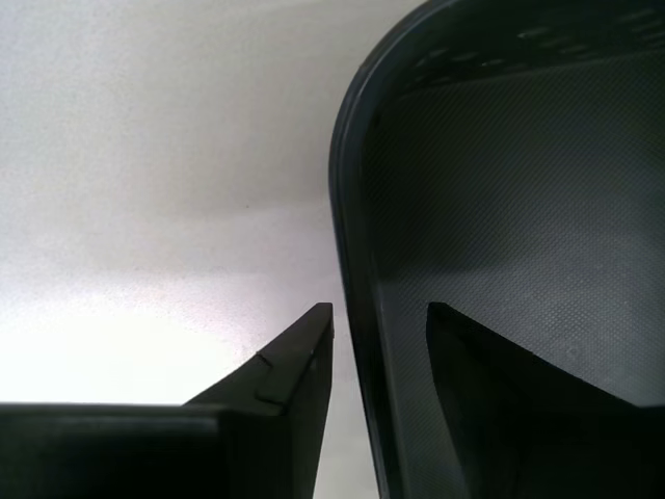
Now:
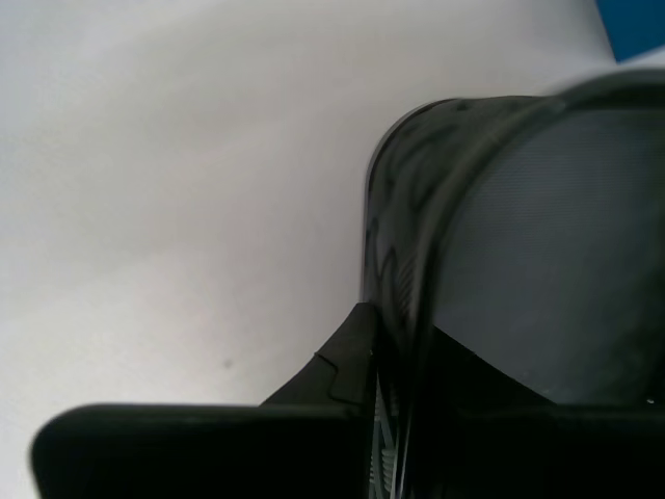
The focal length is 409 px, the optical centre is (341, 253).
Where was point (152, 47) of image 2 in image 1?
out of view
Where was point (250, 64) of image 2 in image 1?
out of view
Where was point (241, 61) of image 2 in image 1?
out of view
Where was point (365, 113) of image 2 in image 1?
out of view
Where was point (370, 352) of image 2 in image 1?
on the gripper
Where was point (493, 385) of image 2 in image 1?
on the gripper
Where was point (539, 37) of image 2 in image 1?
out of view
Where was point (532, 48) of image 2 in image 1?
out of view
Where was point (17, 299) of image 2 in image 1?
out of view
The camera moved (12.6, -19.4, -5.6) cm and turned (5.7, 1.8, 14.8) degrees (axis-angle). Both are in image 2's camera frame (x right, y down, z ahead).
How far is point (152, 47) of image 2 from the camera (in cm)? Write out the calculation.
Match in image 1: out of view, so can't triangulate
Estimated depth ≈ 15.0 cm
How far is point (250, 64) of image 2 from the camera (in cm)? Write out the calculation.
Match in image 1: out of view, so can't triangulate
Estimated depth ≈ 15.7 cm
